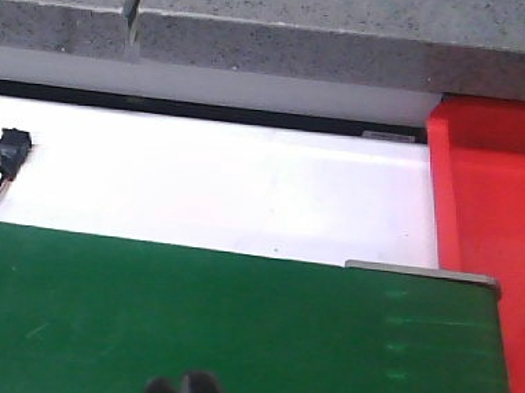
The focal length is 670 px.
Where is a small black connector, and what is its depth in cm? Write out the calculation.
Location: (14, 144)
Opposite edges: (1, 174), (20, 131)
Apparent size = √((20 − 1)² + (174 − 131)²) = 47 px
Actual size ≈ 3.6 cm
Distance = focal length × actual size / apparent size = 670 × 3.6 / 47 = 51.3 cm
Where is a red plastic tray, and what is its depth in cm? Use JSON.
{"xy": [524, 172], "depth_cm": 49.2}
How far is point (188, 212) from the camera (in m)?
0.470
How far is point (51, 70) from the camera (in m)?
0.523
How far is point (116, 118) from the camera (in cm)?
52.8
